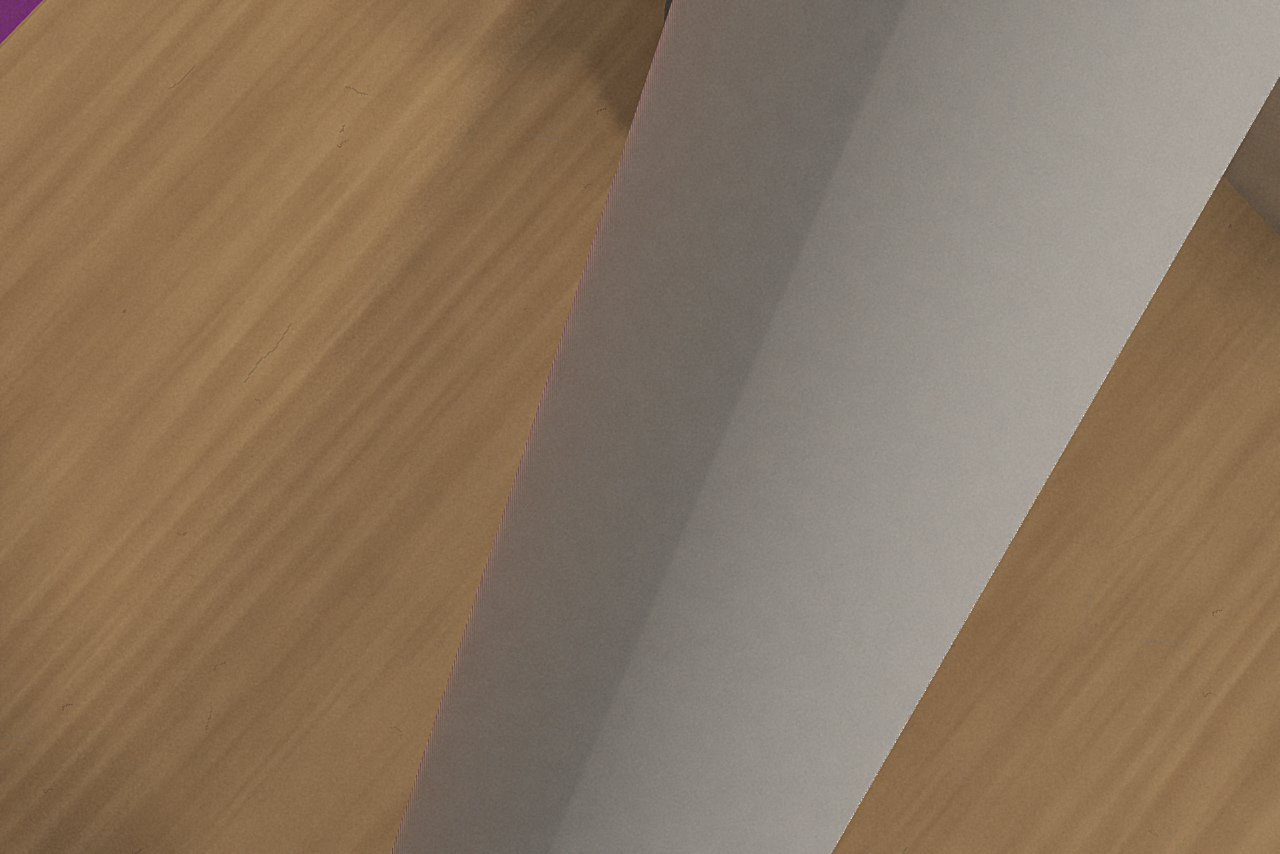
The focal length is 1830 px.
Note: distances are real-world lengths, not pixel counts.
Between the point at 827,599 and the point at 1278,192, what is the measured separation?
340 mm

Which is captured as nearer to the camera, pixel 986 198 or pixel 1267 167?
pixel 986 198

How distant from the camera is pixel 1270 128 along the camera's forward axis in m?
0.475

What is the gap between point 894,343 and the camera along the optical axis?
0.179 meters

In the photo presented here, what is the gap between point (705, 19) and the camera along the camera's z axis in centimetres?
18.0

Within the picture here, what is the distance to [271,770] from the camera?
0.482m

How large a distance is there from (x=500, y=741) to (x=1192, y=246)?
1.106 feet

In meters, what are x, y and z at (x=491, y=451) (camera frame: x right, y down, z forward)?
(-0.040, 0.007, 0.498)

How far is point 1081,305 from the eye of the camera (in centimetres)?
18.0

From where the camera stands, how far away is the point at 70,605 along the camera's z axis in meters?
0.489

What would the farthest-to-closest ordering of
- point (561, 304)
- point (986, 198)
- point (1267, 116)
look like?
1. point (561, 304)
2. point (1267, 116)
3. point (986, 198)

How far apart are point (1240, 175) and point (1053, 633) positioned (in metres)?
0.137

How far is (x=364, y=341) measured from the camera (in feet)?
1.650

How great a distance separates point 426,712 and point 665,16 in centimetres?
19.6

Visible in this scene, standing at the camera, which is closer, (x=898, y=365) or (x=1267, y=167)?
(x=898, y=365)

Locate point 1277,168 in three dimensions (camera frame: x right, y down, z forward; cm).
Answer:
(17.0, -6.9, 48.6)

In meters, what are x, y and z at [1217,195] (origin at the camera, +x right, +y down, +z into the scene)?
(0.162, -0.065, 0.513)

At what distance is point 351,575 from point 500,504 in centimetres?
4.4

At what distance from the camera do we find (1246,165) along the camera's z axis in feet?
1.637

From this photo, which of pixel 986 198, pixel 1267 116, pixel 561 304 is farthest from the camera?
pixel 561 304

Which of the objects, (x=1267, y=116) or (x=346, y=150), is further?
(x=346, y=150)

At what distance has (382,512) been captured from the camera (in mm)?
495

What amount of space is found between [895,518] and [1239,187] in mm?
354
